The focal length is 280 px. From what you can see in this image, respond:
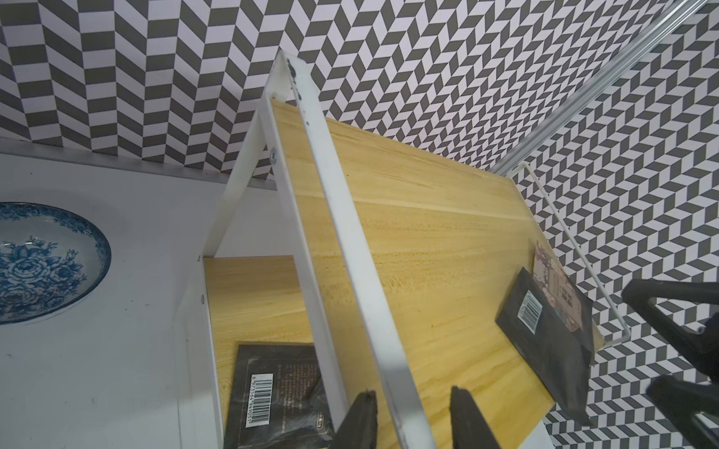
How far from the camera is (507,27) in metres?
0.448

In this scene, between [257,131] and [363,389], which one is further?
[257,131]

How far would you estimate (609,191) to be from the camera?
587mm

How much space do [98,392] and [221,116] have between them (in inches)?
13.32

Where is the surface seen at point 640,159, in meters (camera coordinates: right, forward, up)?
(0.616, 0.544, 0.135)

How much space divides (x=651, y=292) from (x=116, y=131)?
59.6 centimetres

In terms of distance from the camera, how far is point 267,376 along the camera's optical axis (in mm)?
242

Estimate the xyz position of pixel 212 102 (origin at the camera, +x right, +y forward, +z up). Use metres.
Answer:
(-0.198, 0.424, 0.157)

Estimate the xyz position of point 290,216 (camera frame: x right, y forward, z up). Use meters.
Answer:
(-0.029, 0.129, 0.003)

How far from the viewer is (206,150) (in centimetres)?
48.4

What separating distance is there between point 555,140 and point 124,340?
0.905 meters

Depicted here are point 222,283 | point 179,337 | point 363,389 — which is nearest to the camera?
point 363,389

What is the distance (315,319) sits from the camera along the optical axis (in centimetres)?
11.1

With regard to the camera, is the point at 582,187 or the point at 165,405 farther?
the point at 582,187

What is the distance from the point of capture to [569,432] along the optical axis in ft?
2.087

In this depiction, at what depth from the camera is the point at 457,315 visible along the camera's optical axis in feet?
0.512

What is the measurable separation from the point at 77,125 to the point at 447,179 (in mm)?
462

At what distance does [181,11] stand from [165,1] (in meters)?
0.013

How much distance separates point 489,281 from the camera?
0.193 m

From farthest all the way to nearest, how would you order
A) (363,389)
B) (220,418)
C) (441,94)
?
(441,94)
(220,418)
(363,389)

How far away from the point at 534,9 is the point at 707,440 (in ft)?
1.803

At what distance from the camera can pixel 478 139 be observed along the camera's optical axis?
2.192 feet

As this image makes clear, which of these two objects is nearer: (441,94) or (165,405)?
(165,405)
